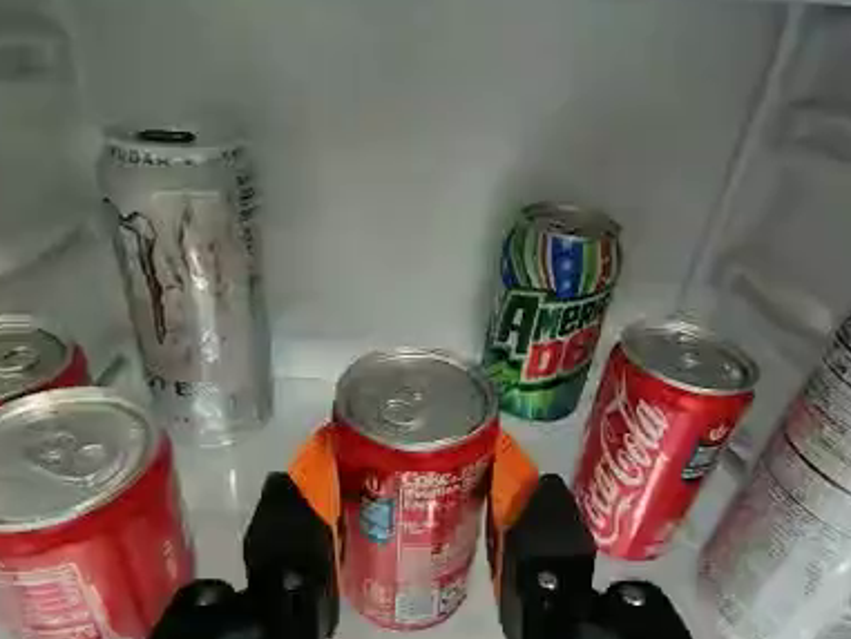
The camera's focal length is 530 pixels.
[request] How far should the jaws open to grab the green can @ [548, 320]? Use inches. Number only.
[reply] 2.3
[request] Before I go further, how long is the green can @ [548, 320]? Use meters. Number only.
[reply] 0.122
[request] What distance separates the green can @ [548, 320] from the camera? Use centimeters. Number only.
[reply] 28.2
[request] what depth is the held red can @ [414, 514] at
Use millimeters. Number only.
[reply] 154
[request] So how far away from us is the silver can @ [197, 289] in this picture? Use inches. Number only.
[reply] 9.3
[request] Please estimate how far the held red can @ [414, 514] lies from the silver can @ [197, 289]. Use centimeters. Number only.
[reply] 14.9
